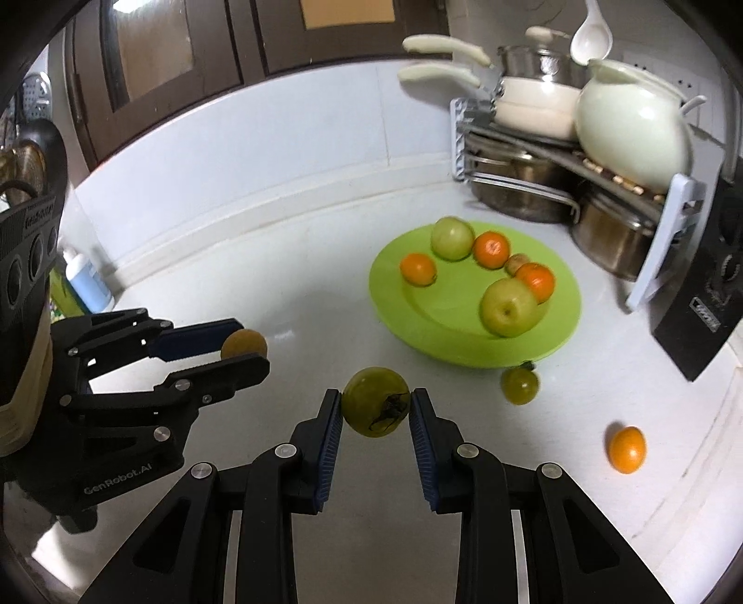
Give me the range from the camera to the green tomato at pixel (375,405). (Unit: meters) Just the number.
0.107
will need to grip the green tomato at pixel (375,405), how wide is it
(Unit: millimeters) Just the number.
27
